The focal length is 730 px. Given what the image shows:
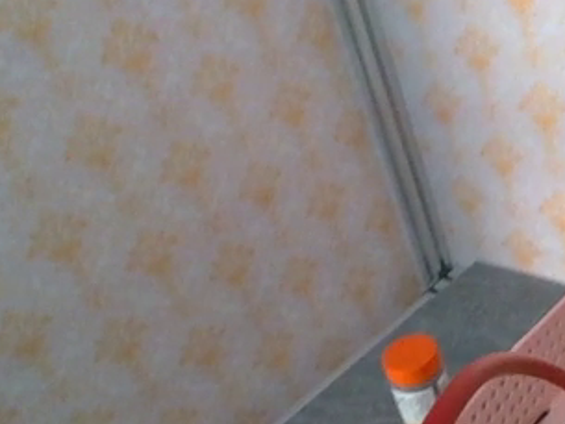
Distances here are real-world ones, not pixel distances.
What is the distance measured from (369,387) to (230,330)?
6.63 inches

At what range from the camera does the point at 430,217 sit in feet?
3.083

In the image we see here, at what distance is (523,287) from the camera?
83.1cm

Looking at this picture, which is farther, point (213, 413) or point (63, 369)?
point (213, 413)

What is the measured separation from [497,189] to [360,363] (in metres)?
0.259

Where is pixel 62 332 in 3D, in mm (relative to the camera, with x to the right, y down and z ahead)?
(-206, 115, 718)

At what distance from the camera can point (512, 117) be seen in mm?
757

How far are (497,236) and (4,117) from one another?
0.548 meters

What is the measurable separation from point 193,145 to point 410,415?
0.348 metres

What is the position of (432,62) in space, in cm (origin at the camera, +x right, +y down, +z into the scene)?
(16.9, -16.8, 81.3)

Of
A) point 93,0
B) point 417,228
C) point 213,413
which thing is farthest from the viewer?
point 417,228

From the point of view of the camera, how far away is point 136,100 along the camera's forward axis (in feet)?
2.392

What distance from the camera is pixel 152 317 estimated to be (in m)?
0.769

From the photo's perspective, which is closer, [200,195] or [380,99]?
[200,195]

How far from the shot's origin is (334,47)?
0.848 metres

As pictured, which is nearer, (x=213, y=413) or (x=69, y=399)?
(x=69, y=399)

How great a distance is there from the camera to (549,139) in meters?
0.730

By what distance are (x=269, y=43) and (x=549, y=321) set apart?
1.355 feet

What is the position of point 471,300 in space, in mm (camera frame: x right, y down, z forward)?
(228, 107, 849)

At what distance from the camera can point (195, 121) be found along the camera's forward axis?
767 mm

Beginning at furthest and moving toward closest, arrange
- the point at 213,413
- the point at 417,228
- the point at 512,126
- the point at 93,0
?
1. the point at 417,228
2. the point at 213,413
3. the point at 512,126
4. the point at 93,0

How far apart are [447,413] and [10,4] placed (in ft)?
2.154

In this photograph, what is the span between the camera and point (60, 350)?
0.720m
